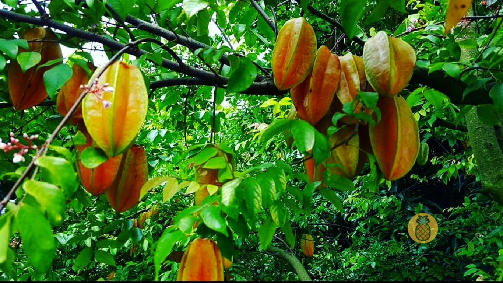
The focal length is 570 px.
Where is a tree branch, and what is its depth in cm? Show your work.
Location: (291, 262)
Opposite edges: (271, 245), (312, 280)
Apparent size = √((312 - 271)² + (280 - 245)²) = 54 px
Actual size ≈ 14.2 cm
Distance = focal length × actual size / apparent size = 570 × 14.2 / 54 = 149.9 cm
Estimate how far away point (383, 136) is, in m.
0.720
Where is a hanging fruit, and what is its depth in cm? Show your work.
Location: (116, 108)
Opposite edges: (106, 152), (126, 63)
Apparent size = √((126 - 106)² + (152 - 63)²) = 91 px
Actual size ≈ 9.9 cm
Distance = focal length × actual size / apparent size = 570 × 9.9 / 91 = 62.0 cm
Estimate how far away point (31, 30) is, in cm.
82.8
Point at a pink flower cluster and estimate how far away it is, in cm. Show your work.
Location: (99, 91)
Opposite edges: (82, 84), (111, 101)
Apparent size = √((111 - 82)² + (101 - 84)²) = 34 px
Actual size ≈ 3.4 cm
Distance = focal length × actual size / apparent size = 570 × 3.4 / 34 = 57.0 cm
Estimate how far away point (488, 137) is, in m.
1.068
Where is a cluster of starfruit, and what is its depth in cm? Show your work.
Location: (343, 88)
Opposite edges: (284, 24), (411, 167)
Apparent size = √((411 - 284)² + (167 - 24)²) = 191 px
Actual size ≈ 24.3 cm
Distance = focal length × actual size / apparent size = 570 × 24.3 / 191 = 72.5 cm
